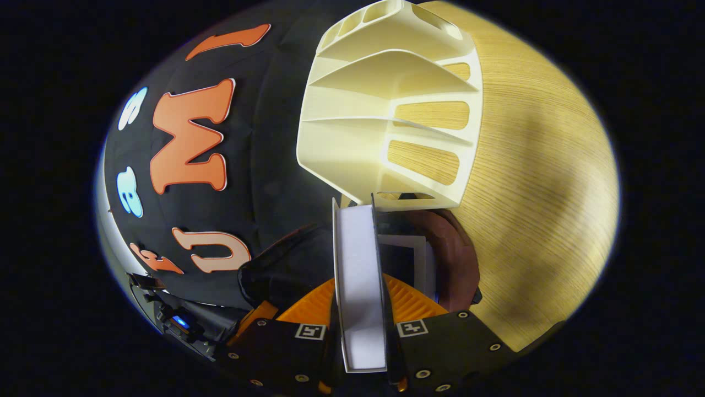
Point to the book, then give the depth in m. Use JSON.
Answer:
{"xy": [358, 281], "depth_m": 0.112}

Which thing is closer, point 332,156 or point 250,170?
point 332,156

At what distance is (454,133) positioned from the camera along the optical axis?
195 millimetres

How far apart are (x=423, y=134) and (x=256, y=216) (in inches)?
20.94

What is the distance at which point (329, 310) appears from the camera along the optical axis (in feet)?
0.294

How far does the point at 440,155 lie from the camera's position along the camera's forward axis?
228mm

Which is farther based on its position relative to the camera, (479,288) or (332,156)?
(332,156)

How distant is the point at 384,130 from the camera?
0.338 metres

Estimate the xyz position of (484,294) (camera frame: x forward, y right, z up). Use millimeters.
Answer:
(153, 174, -136)

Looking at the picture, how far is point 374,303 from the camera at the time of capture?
0.102 meters

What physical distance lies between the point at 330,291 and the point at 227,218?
51.4 centimetres

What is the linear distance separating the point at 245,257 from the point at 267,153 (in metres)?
0.426

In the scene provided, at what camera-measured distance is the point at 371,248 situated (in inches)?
4.80

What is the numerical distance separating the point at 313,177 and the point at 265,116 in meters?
0.273

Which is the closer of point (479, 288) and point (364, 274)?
point (364, 274)

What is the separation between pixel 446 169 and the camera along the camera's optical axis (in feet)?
0.723

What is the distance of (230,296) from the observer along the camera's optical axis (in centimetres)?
50.4

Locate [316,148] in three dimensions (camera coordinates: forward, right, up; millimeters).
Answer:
(314, -69, 117)
